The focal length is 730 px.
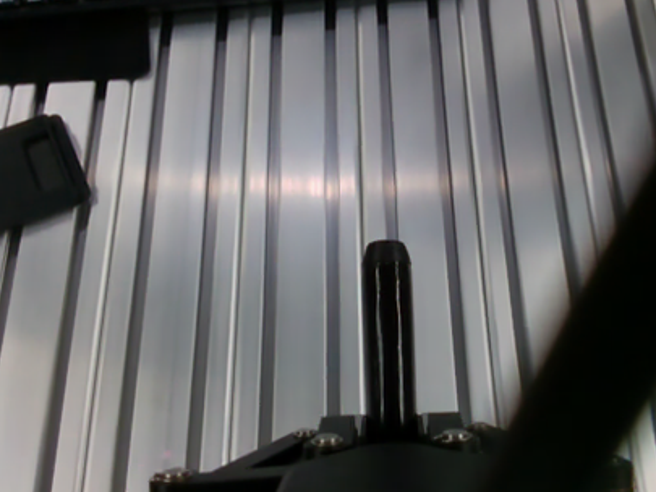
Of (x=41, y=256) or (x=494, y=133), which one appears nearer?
(x=41, y=256)

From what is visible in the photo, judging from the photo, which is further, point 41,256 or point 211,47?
point 211,47

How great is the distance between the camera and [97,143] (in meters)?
0.52

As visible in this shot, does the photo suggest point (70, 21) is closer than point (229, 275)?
No

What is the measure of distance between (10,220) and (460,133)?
30.3 cm

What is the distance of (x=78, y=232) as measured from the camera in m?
0.49

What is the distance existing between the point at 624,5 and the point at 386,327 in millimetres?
504

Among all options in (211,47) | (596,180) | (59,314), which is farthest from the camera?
(211,47)

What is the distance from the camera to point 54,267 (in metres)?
0.48

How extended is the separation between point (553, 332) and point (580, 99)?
7.38 inches

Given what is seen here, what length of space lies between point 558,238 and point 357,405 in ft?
0.58

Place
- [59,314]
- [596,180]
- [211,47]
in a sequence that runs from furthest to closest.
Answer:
[211,47]
[596,180]
[59,314]

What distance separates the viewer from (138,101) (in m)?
0.53

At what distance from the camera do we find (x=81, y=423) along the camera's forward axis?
1.443 ft

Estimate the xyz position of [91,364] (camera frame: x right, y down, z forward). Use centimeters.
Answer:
(-14.0, 7.1, 45.4)

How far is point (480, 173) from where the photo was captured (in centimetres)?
50.7

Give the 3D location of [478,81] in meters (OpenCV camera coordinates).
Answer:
(0.112, -0.123, 0.538)

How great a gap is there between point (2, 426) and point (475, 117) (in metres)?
0.36

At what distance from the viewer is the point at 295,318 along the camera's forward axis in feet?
1.53

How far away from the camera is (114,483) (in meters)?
0.43

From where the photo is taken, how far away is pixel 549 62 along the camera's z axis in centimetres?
54.5

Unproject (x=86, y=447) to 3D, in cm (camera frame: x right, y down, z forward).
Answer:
(-13.7, 11.5, 43.4)

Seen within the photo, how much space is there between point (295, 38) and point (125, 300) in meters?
0.23
